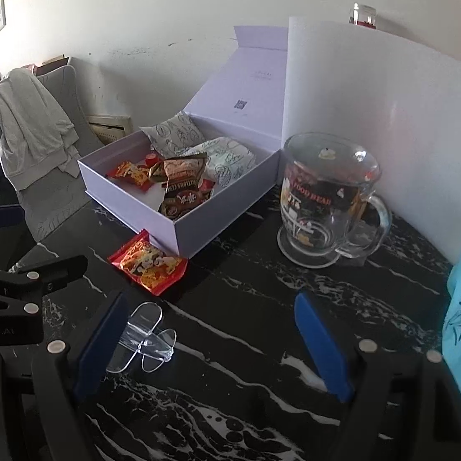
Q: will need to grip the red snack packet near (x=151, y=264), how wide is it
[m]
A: Best guess: 0.04 m.
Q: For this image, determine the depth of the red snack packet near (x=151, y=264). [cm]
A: Close to 25 cm.
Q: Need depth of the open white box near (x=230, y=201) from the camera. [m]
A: Around 0.29 m.
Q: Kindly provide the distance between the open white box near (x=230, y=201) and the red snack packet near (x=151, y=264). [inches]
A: roughly 4 in
